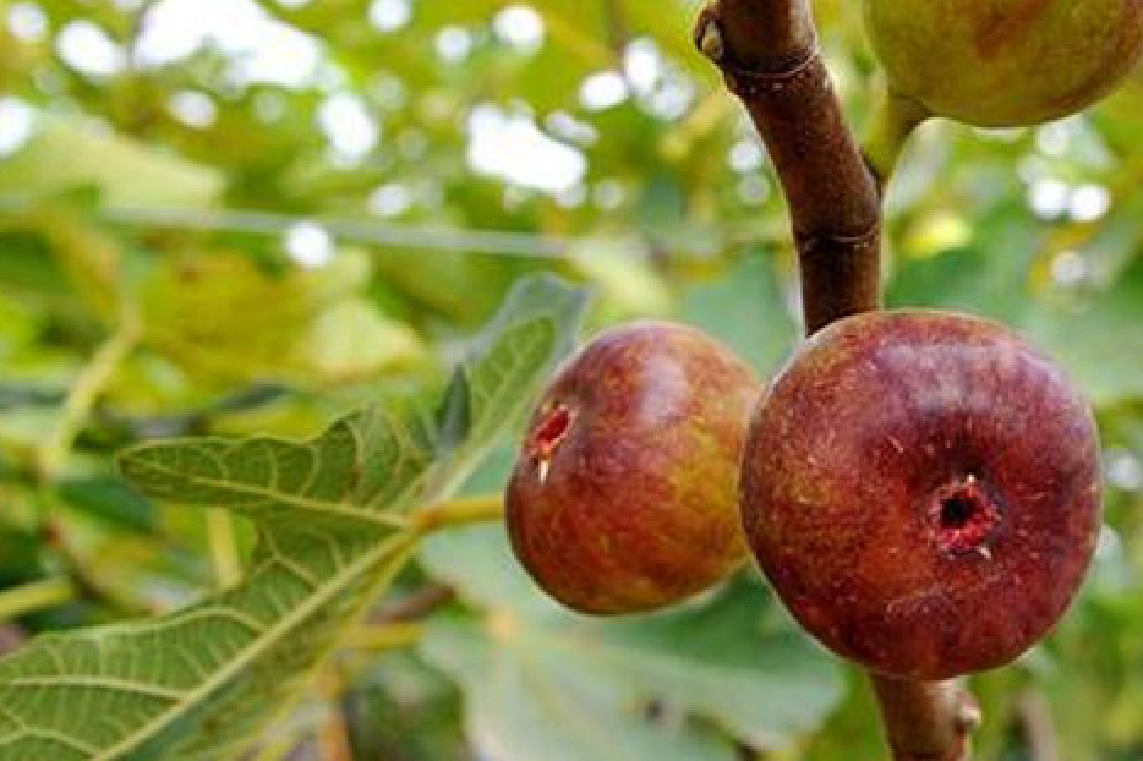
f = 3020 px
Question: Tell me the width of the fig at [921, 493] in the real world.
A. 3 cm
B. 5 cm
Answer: B

